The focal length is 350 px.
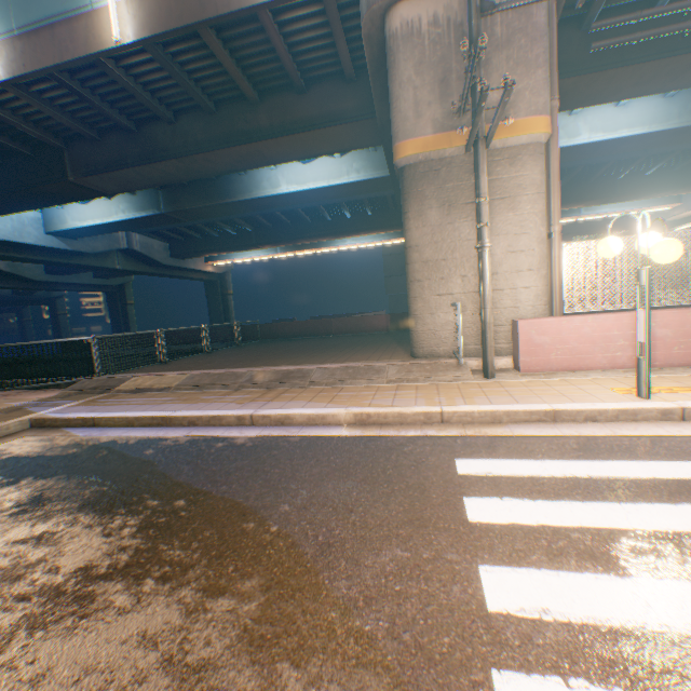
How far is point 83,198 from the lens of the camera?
652 inches

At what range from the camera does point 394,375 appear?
688cm

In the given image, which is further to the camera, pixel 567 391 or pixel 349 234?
pixel 349 234

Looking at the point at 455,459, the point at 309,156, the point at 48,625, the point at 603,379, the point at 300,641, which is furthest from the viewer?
the point at 309,156

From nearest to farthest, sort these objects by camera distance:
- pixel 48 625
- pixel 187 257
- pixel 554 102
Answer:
pixel 48 625
pixel 554 102
pixel 187 257

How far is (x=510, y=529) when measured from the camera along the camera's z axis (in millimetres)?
2498

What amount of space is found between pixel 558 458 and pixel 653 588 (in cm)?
168

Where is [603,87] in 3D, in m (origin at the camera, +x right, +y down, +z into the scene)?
(8.23, -8.23, 11.05)

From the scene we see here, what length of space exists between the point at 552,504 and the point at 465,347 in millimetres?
5510

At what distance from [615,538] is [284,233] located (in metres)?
30.6

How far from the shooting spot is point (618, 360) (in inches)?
238

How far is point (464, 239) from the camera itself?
7.73 m

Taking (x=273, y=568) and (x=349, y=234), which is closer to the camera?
(x=273, y=568)

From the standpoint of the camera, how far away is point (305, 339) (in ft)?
56.9

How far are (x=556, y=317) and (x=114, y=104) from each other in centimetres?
1596

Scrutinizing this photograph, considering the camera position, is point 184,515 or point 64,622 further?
point 184,515

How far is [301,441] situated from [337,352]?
6288 mm

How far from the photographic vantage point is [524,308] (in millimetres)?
7641

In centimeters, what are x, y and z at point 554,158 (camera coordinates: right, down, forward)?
(457, -410, 756)

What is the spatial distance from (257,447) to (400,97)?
7.89 meters

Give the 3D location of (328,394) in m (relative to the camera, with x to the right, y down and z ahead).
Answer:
(-0.30, 0.87, 6.14)

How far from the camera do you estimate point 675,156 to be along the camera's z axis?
22047 millimetres

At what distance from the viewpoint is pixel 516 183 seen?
7.39 metres
